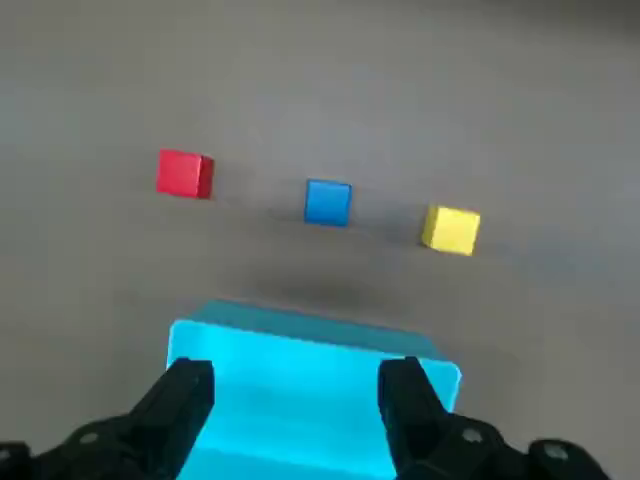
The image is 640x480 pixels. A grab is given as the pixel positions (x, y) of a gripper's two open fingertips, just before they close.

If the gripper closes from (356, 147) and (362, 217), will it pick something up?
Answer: No

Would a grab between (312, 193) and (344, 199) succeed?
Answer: No

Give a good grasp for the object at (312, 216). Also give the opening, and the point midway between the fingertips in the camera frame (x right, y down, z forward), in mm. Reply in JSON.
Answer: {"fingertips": [[299, 199], [356, 206]], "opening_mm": 71, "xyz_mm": [6, -50, 471]}

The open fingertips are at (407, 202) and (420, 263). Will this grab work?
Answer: No

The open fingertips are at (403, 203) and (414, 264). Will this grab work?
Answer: No

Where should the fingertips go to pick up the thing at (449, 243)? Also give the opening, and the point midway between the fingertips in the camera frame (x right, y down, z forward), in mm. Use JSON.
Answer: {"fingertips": [[417, 213], [475, 244]], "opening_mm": 82, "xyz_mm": [152, -18, 474]}

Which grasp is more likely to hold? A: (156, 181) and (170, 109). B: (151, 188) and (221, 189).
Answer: B

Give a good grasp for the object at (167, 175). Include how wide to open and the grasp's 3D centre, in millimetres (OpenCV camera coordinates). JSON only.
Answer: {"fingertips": [[157, 168], [218, 177]], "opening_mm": 75, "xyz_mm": [-162, -86, 463]}

